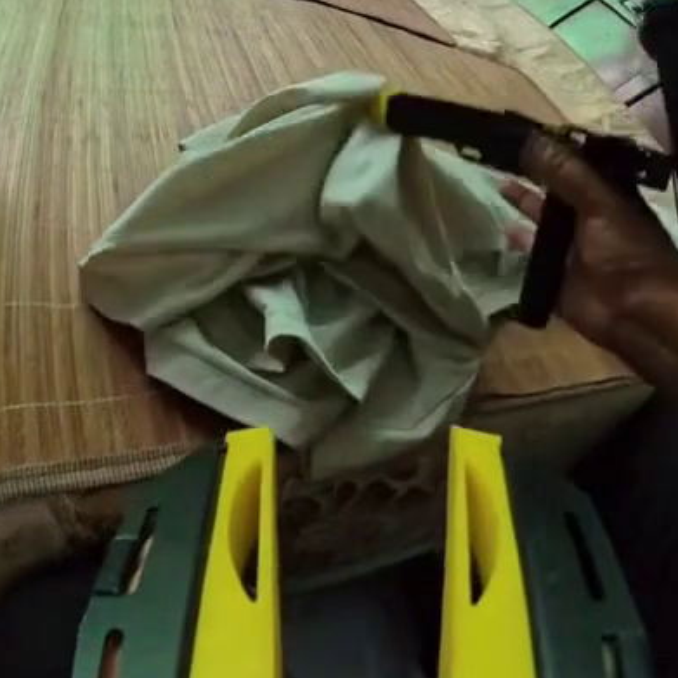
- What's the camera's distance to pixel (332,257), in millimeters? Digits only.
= 283
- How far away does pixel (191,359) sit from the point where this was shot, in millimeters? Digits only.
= 254
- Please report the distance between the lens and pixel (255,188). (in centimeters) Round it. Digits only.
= 26
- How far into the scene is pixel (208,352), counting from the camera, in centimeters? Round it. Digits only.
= 25
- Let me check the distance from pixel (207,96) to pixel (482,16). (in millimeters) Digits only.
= 1002
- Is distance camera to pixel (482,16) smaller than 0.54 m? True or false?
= false
